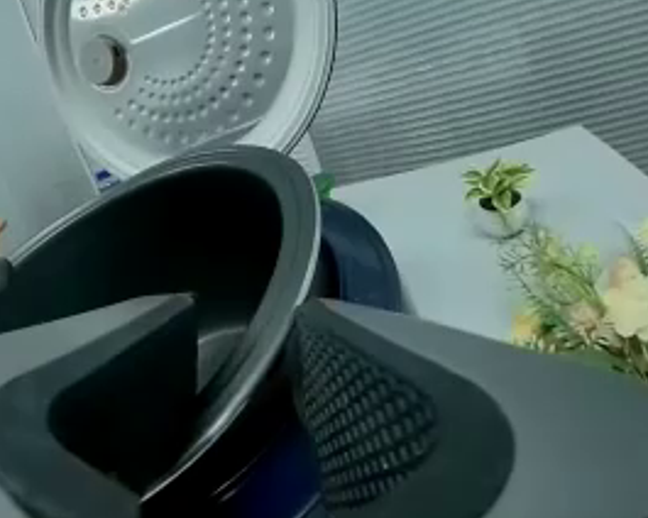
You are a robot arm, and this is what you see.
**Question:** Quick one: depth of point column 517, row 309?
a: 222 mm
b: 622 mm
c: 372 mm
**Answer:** c: 372 mm

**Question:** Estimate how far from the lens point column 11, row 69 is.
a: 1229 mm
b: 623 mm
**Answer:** a: 1229 mm

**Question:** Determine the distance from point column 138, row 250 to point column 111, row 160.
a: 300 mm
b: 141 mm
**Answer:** b: 141 mm

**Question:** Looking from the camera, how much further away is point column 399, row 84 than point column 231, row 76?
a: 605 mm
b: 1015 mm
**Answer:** a: 605 mm

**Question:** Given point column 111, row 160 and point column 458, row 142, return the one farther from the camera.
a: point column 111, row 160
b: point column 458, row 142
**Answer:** b: point column 458, row 142

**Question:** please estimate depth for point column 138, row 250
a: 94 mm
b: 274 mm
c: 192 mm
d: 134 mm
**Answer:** c: 192 mm

